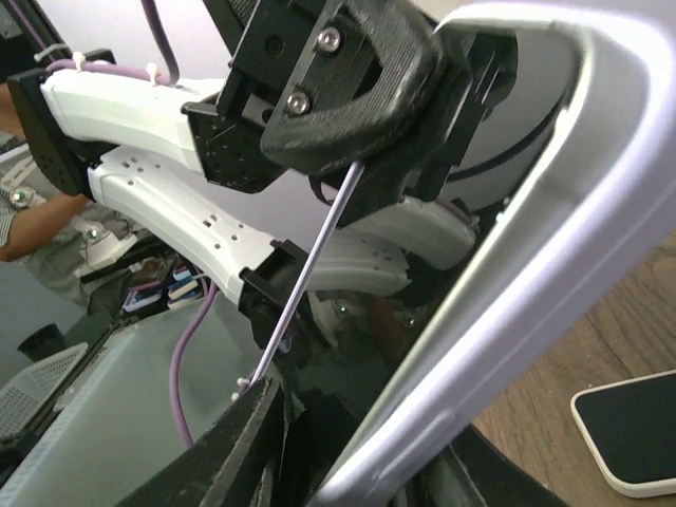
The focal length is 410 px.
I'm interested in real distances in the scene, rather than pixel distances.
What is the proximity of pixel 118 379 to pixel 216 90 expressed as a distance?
21.74 inches

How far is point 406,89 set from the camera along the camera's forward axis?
0.294 feet

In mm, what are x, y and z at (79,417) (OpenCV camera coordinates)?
(-383, 246, 609)

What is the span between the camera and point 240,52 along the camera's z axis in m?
0.15

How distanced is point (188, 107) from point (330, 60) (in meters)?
0.18

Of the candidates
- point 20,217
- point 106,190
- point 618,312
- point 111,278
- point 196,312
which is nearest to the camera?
point 618,312

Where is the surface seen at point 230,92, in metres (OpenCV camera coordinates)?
(-0.039, -0.060, 0.153)

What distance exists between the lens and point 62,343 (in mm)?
2799

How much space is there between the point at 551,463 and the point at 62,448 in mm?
607

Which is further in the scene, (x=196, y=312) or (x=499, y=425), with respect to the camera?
(x=196, y=312)

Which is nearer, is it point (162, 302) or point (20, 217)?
point (162, 302)

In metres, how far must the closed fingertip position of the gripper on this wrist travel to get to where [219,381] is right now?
0.49

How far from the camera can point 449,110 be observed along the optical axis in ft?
0.28

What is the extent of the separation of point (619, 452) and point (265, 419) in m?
0.29

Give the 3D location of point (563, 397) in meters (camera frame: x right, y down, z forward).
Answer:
(0.180, 0.114, 0.323)

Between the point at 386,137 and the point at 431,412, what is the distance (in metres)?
0.06

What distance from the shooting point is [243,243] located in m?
0.39

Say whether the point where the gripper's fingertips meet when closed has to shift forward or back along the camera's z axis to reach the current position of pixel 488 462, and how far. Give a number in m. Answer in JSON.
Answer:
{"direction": "back", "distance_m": 0.037}

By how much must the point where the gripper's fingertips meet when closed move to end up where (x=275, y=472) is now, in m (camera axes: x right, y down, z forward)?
(-0.014, 0.011, -0.010)

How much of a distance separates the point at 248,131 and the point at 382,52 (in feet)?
0.56

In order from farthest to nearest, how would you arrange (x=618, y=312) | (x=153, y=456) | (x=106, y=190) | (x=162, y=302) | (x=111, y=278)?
(x=111, y=278), (x=162, y=302), (x=153, y=456), (x=106, y=190), (x=618, y=312)

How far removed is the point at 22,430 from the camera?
631 mm

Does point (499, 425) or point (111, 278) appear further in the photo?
point (111, 278)

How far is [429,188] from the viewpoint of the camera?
0.17 metres

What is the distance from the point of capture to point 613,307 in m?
0.37

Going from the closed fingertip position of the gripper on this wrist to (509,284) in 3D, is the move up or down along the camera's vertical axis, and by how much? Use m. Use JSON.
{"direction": "up", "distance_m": 0.031}

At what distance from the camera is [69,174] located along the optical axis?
0.39 m
